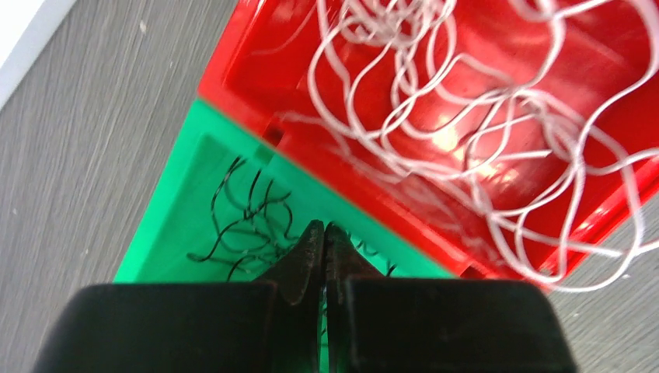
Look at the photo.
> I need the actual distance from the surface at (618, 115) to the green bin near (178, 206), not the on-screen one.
~20.2 centimeters
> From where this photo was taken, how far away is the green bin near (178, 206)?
~15.0 centimeters
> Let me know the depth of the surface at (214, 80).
~12.3 centimeters
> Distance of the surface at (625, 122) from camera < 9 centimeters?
no
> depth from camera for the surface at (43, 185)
~26.2 centimeters
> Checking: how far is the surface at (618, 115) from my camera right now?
~14.9 centimeters
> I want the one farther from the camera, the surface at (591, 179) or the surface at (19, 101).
the surface at (19, 101)
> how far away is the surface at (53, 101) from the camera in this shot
~23.8 centimeters
